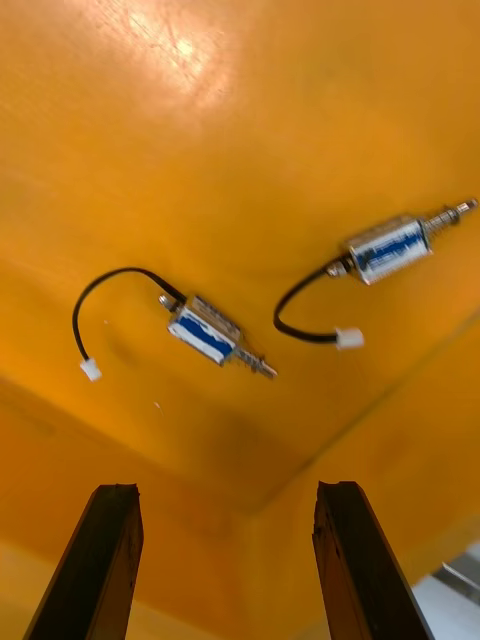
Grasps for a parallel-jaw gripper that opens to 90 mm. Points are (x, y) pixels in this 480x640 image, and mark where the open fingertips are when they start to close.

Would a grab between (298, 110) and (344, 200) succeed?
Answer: No

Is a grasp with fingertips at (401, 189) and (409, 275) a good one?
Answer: Yes

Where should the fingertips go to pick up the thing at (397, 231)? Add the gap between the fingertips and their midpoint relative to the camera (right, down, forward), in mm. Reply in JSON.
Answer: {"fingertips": [[363, 203], [396, 282]], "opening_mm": 38, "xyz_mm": [62, -27, 161]}

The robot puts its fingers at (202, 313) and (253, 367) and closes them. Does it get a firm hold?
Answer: No

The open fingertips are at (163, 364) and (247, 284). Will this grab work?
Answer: Yes

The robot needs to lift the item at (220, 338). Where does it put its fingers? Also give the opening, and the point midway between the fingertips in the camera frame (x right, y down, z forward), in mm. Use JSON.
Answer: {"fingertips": [[186, 361], [239, 298]], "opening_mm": 39, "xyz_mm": [-8, 9, 177]}

